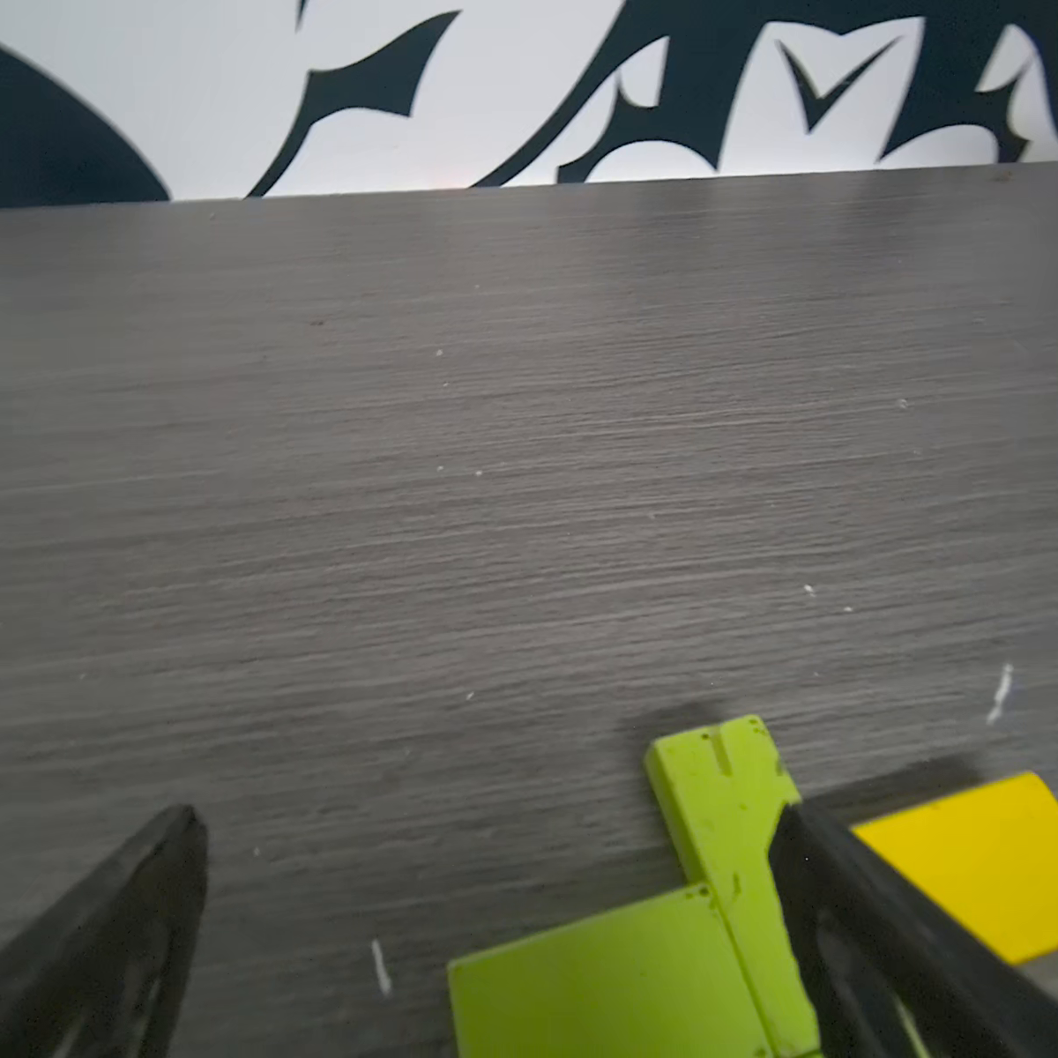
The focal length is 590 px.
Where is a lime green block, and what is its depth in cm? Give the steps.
Position in the image: (614, 986)
Edges: (449, 971), (739, 971)
Apparent size = 739 − 449 = 290 px
True size ≈ 6.2 cm
Distance from the camera = focal length × true size ÷ apparent size = 590 × 6.2 ÷ 290 = 12.6 cm
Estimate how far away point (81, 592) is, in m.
0.198
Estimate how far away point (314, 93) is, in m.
0.373
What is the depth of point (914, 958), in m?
0.067
